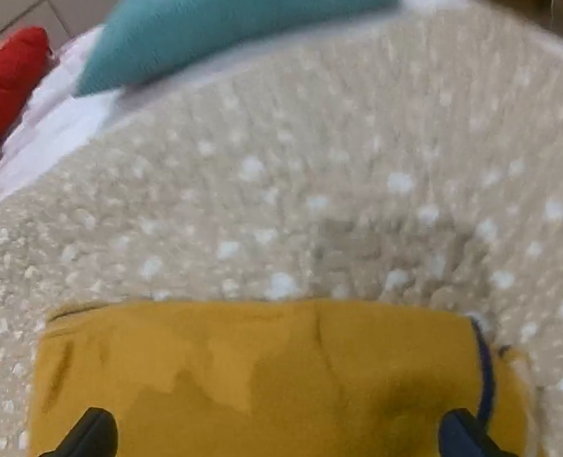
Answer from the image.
[request] Next: the teal pillow at (240, 3) or the beige dotted quilt at (407, 195), which is closer to the camera?
[reply] The beige dotted quilt
[request] Distance, the beige dotted quilt at (407, 195) to the teal pillow at (240, 3)?
[reply] About 33.9 centimeters
[request] what is distance of the spot at (353, 378) to the camera
[reply] About 11.5 centimeters
[request] Which is farther away in this picture, the spot at (347, 419) or the spot at (483, 68)?
[reply] The spot at (483, 68)
[request] hey which is further back, the spot at (481, 222) or the spot at (257, 107)
[reply] The spot at (257, 107)
